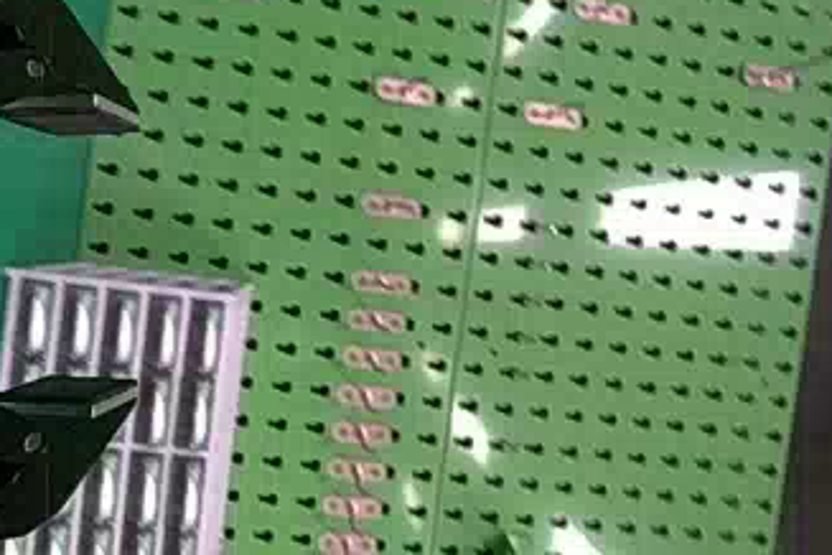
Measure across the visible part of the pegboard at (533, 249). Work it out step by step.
Physical size ≈ 98.6 cm
Opposite edges: (85, 249), (815, 249)
Size in the image = 815 − 85 = 730 px
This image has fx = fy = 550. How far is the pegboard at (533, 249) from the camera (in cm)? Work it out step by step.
Distance from the camera = focal length × physical size / size in the image = 550 × 98.6 / 730 = 74.3 cm
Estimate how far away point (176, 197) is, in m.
0.690
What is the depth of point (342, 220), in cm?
70.8
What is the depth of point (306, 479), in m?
0.716
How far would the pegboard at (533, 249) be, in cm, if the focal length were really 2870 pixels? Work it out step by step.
Distance from the camera = focal length × physical size / size in the image = 2870 × 98.6 / 730 = 387.6 cm
